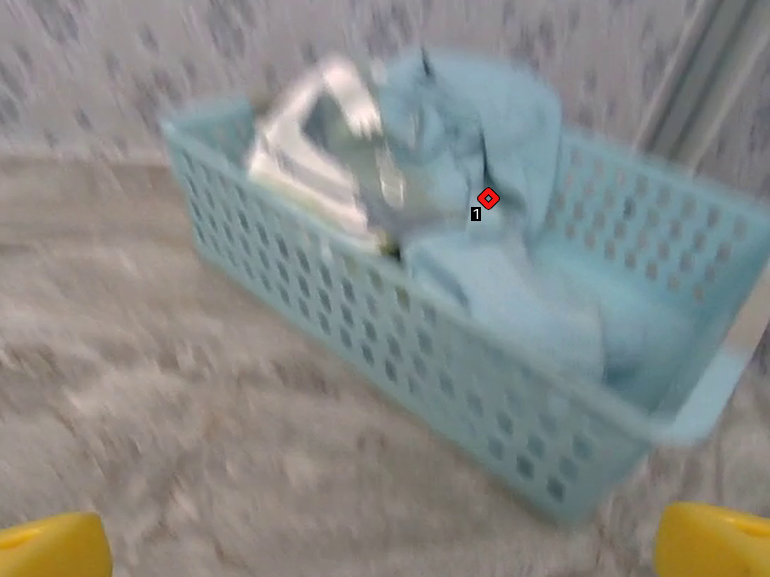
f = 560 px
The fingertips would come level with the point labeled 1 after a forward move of 29 centimeters.
